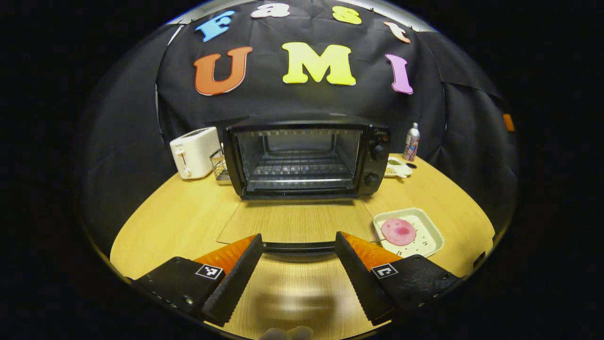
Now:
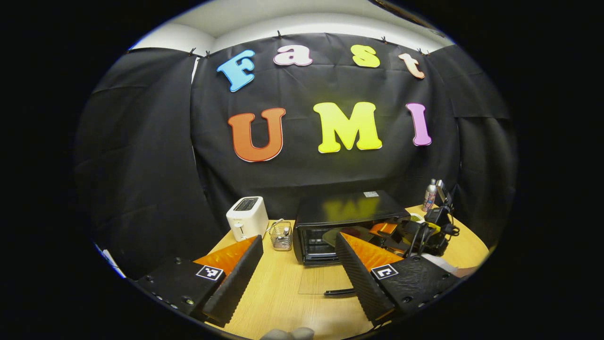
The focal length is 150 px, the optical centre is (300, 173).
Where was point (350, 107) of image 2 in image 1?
[323, 47]
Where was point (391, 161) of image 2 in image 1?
[366, 100]
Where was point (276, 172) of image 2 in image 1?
[235, 103]
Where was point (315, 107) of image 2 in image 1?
[284, 45]
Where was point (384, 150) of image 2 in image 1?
[358, 89]
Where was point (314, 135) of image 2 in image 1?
[280, 67]
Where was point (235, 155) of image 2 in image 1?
[195, 90]
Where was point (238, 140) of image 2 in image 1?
[200, 77]
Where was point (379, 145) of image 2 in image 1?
[352, 82]
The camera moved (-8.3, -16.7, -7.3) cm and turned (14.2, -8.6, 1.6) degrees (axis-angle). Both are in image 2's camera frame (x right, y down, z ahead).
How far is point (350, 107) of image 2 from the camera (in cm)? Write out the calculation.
In image 1: (323, 47)
Lens distortion: too large to triangulate
Estimated depth ≈ 64.4 cm
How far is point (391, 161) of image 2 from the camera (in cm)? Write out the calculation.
In image 1: (366, 100)
Lens distortion: too large to triangulate
Estimated depth ≈ 65.9 cm
